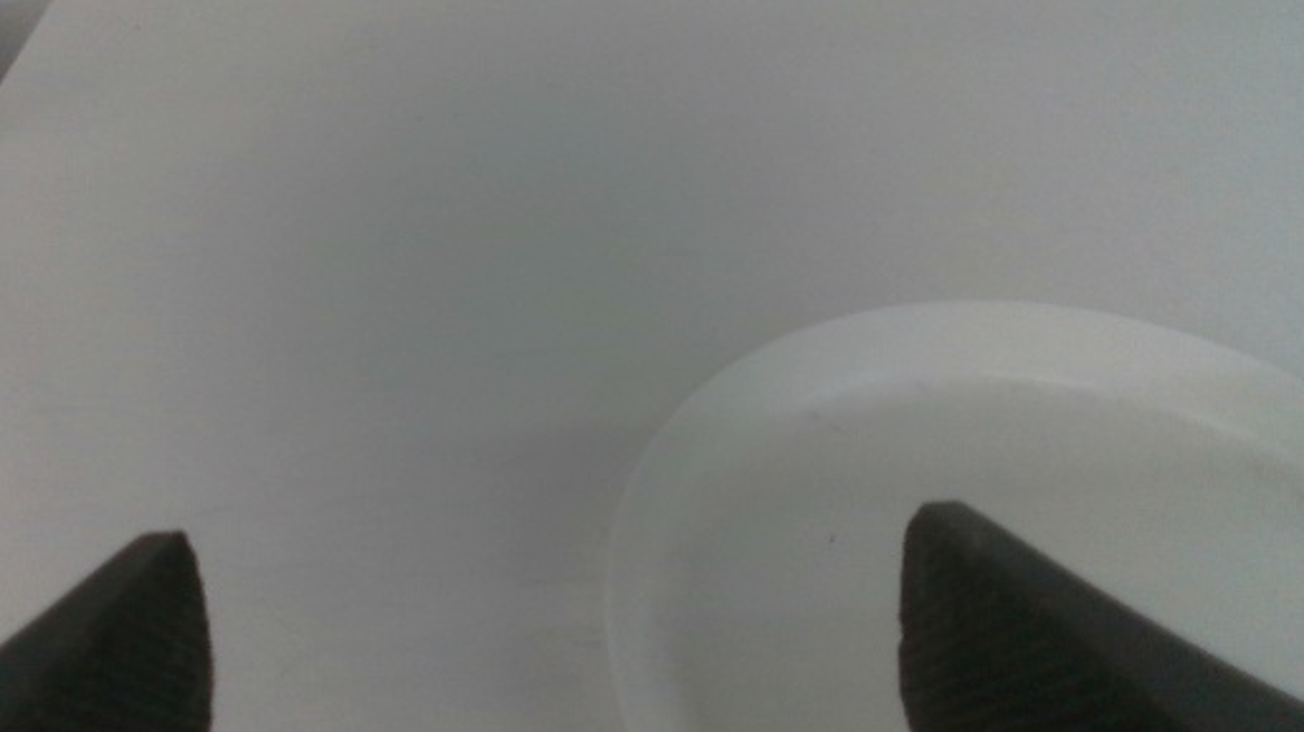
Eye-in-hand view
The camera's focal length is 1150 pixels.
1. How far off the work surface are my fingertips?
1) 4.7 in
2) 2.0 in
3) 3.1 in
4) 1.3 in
1) 4.7 in
